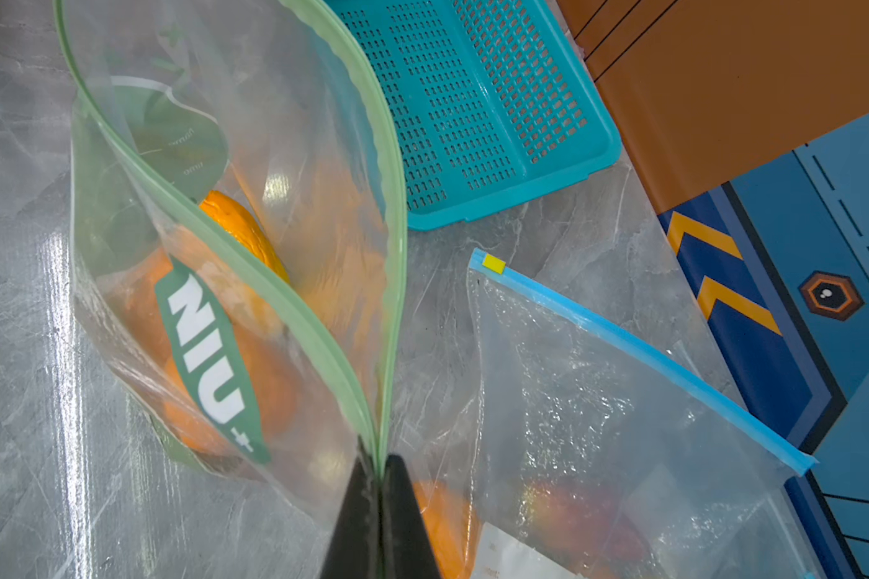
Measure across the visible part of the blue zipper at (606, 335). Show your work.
Real size ≈ 26.3 cm
Endpoints: (473, 252), (812, 465)
Size in the image = sqrt((812 - 473)^2 + (465 - 252)^2) = 400 px
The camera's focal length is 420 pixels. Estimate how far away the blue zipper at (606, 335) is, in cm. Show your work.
Depth = focal length * real size / size in the image = 420 * 26.3 / 400 = 27.6 cm
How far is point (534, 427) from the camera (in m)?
0.269
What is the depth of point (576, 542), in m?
0.258
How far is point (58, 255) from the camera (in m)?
0.362
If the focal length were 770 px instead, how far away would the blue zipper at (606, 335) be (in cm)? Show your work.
Depth = focal length * real size / size in the image = 770 * 26.3 / 400 = 50.6 cm
